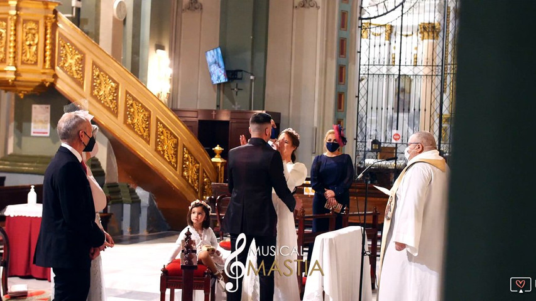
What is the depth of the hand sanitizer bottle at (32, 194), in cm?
754.3
